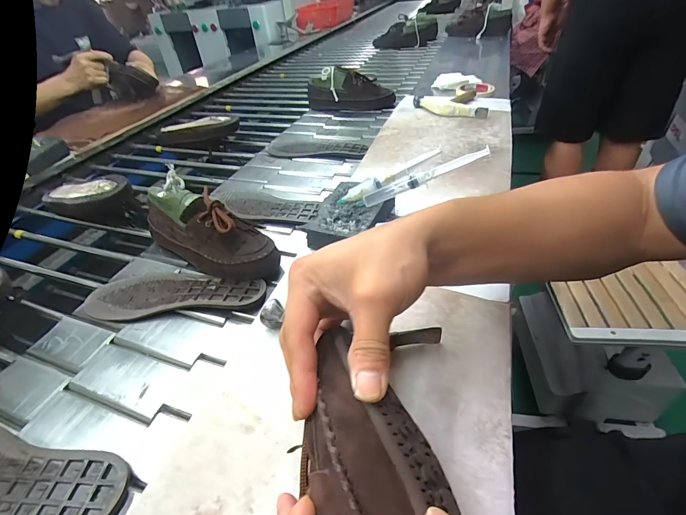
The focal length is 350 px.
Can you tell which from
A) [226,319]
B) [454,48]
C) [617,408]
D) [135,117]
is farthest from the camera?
[454,48]

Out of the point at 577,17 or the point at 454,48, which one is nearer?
the point at 577,17

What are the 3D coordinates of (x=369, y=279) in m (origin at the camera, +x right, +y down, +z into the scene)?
(0.016, 0.014, 0.212)

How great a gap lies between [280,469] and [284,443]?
18 mm

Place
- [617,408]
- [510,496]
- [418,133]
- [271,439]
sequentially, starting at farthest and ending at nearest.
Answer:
[617,408] → [418,133] → [271,439] → [510,496]

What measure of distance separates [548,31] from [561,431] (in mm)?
1348

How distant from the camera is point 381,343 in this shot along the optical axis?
0.209m

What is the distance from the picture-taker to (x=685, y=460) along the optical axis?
0.311 metres

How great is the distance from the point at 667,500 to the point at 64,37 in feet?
5.682

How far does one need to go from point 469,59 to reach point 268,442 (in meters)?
1.622

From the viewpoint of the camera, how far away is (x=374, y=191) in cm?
44.5

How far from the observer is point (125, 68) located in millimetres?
1080

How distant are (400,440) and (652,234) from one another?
284mm

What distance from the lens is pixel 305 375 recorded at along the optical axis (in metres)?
0.215

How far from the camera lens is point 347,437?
0.193 metres

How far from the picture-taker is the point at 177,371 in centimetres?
39.2

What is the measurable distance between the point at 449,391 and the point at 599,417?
82.0 cm

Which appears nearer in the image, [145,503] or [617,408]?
[145,503]

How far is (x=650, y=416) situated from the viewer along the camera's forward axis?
0.817m

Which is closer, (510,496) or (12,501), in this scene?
(510,496)

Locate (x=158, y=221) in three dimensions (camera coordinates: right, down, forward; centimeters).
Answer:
(-28.7, -5.6, 53.8)

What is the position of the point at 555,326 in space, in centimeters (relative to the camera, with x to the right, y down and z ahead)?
(54.1, 17.5, 88.2)

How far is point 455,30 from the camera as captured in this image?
1.441 metres
